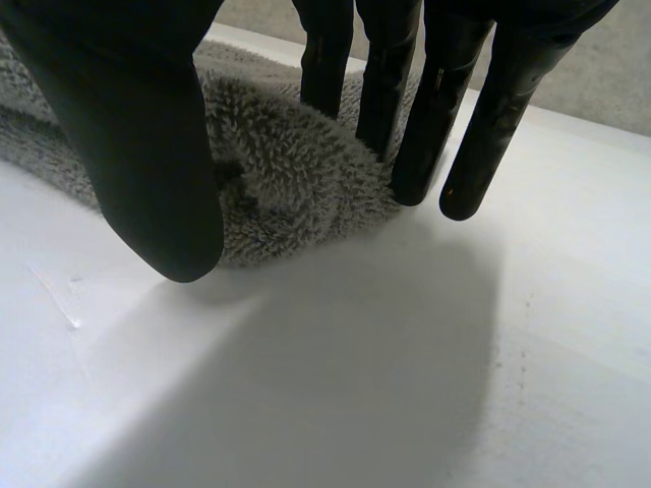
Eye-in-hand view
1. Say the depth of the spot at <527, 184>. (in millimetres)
Looks like 261 millimetres.
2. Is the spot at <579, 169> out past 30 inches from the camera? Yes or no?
no
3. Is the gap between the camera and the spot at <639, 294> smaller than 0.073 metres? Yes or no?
no
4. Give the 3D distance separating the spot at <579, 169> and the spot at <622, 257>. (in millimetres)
151 millimetres
